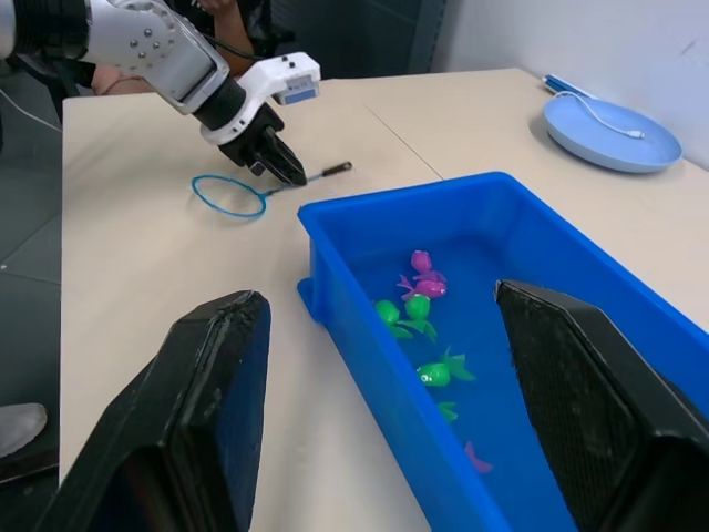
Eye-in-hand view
How far away from the viewer does the surface at (23,431) sit?
Relative to the camera, the surface at (23,431) sits at a depth of 83.6 cm.
i need the depth for the surface at (315,351)
The estimated depth of the surface at (315,351) from the camera is 32.4 cm.
Find the distance between the surface at (381,357) and the camera.
Looking through the camera, the surface at (381,357) is about 24.1 cm away.
Is the surface at (589,415) more than 3 cm from where the picture was taken?
yes
Which is closer to where the photo was taken from, the surface at (688,415) or the surface at (186,212)?
Comparing the surface at (688,415) and the surface at (186,212), the smaller distance from the camera belongs to the surface at (688,415).
depth of the surface at (561,256)
Looking through the camera, the surface at (561,256) is about 34.8 cm away.
I'd like to know the distance between the surface at (23,431) and the surface at (315,351).
Straight-line distance, the surface at (23,431) to the surface at (315,351): 84.1 cm.
Estimate, in the real 3D scene, the distance from the surface at (186,212) to the surface at (688,415).
Straight-line distance, the surface at (186,212) to the surface at (688,415): 43.8 cm.
